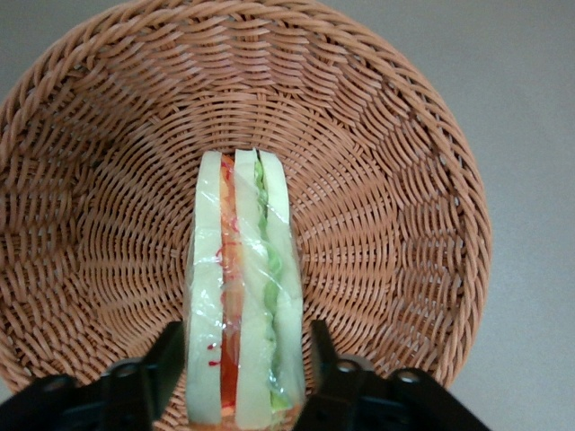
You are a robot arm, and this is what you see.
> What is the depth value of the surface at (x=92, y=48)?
about 18 cm
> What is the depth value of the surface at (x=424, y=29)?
about 23 cm
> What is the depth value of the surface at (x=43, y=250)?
about 22 cm
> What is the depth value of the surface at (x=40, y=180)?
about 21 cm
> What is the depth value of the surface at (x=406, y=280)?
about 23 cm
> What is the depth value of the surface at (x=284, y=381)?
about 13 cm
